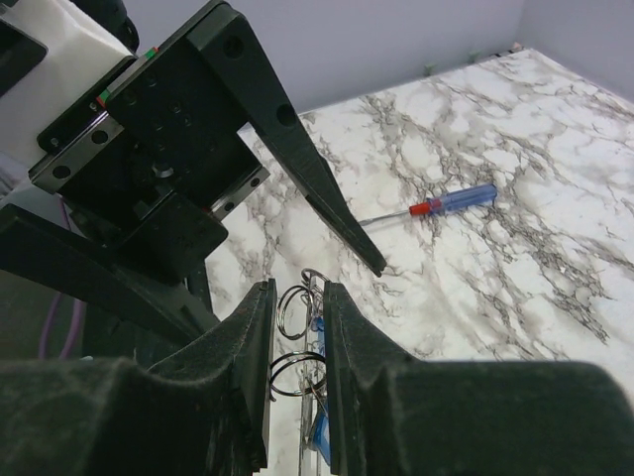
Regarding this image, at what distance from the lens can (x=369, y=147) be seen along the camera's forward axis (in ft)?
2.06

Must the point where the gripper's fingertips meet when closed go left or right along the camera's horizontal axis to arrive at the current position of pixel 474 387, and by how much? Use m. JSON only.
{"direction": "right", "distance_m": 0.018}

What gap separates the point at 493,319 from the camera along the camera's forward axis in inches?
16.30

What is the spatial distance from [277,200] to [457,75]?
0.44 metres

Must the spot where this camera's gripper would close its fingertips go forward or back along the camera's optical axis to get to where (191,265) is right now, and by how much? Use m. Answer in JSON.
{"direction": "forward", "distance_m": 0.064}

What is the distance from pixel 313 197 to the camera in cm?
17.0

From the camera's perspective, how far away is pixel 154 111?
0.494ft

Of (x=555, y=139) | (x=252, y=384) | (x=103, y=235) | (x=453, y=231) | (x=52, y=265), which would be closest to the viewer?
(x=252, y=384)

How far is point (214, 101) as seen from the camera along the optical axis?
16.4cm

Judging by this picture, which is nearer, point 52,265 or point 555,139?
point 52,265

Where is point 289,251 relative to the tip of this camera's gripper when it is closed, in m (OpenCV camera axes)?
(-0.034, -0.006, 0.362)

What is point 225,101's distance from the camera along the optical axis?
166mm

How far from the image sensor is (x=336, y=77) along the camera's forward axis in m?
0.75

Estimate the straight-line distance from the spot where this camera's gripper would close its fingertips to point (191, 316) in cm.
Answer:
6.3

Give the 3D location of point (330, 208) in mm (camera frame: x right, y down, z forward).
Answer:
(4, -14, 168)

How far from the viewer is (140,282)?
163 millimetres

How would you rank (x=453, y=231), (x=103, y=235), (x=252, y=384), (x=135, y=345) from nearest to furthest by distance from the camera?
1. (x=252, y=384)
2. (x=103, y=235)
3. (x=135, y=345)
4. (x=453, y=231)

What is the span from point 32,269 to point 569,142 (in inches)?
26.34

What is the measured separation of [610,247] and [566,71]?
0.41m

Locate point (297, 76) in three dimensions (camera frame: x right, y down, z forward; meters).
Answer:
(-0.042, -0.307, 0.725)

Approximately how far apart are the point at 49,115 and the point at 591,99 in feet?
2.51

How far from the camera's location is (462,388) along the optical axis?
3.1 centimetres

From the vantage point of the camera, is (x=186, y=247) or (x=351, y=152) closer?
(x=186, y=247)

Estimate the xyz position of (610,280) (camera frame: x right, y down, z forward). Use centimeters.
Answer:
(32.2, 4.4, 42.5)

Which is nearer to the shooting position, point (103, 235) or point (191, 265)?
point (103, 235)

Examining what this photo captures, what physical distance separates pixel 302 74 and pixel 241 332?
71.5 centimetres

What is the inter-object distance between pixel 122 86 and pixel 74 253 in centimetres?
6.5
